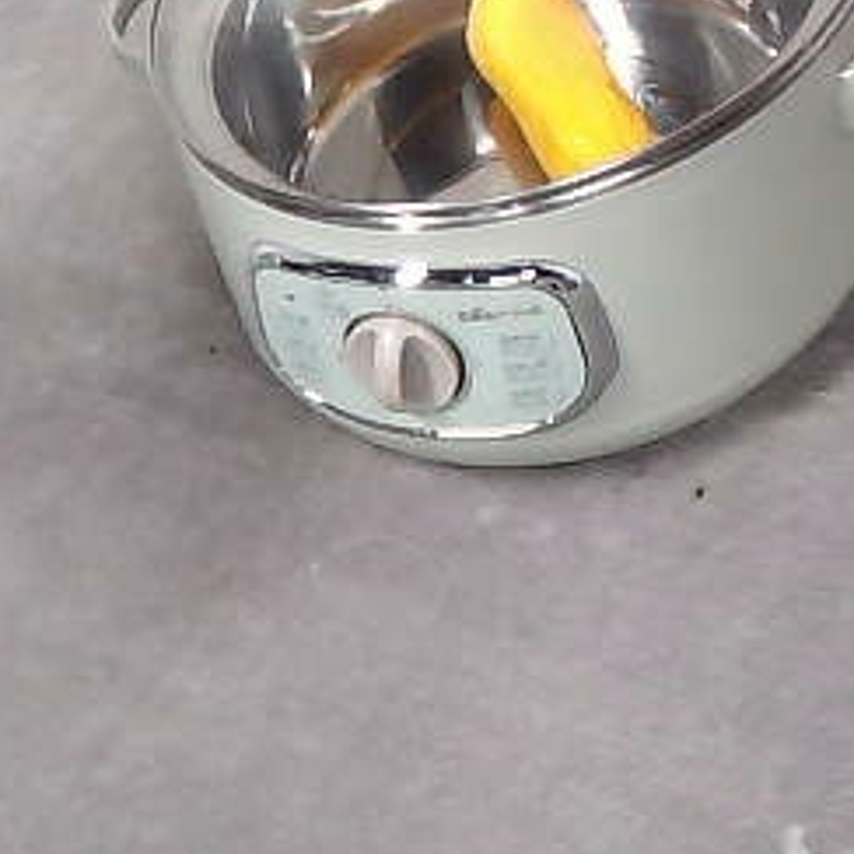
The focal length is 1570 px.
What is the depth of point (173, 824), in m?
0.522
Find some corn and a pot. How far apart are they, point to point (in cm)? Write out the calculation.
Corn: at (565, 68), depth: about 54.1 cm
Pot: at (575, 278), depth: about 46.3 cm
Gap in the image plane: about 8.7 cm
Depth gap = 54.1 - 46.3 = 7.8 cm
Distance = sqrt(gap in the image plane^2 + depth gap^2) = sqrt(8.7^2 + 7.8^2) = 11.7 cm
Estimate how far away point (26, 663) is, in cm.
57.7
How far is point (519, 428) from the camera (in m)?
0.509
